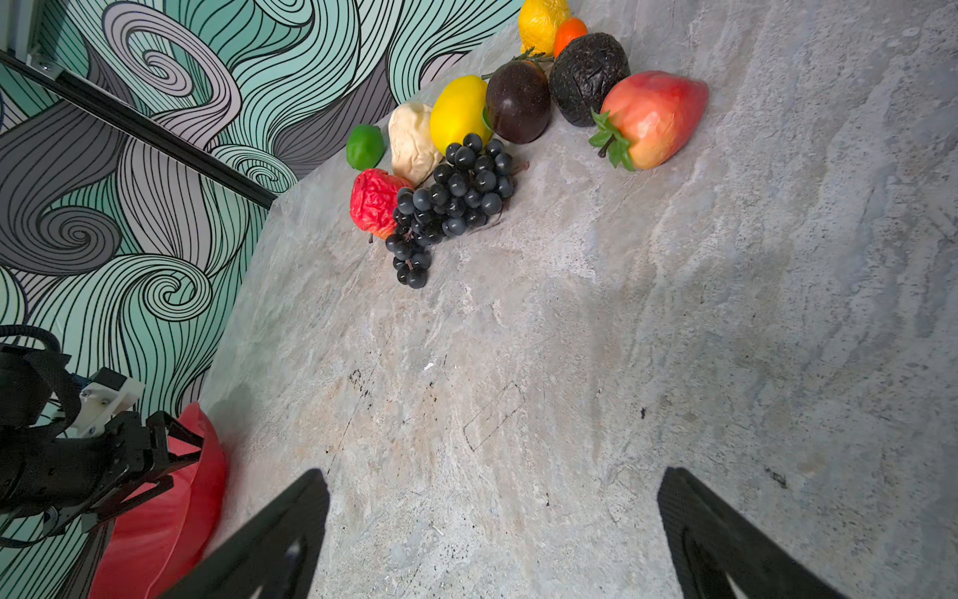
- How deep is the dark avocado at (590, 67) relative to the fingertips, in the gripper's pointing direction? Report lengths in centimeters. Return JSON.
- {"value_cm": 23.1}
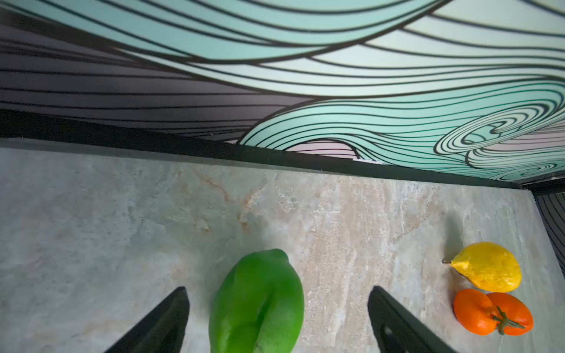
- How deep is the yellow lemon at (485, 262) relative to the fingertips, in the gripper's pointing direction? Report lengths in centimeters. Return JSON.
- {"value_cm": 10.1}
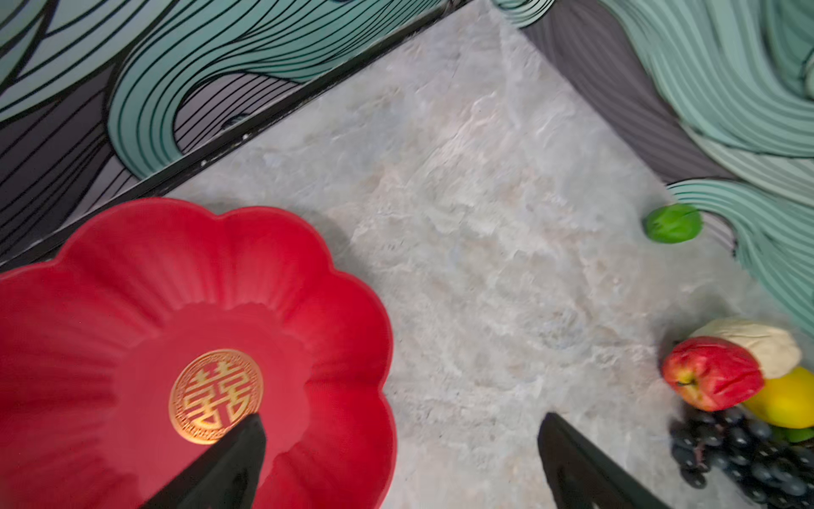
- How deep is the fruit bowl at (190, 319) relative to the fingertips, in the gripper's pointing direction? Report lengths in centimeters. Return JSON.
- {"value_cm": 11.7}
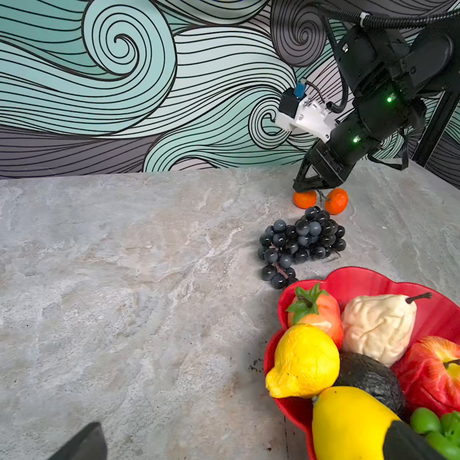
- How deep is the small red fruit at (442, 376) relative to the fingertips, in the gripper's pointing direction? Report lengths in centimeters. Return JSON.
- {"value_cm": 11.5}
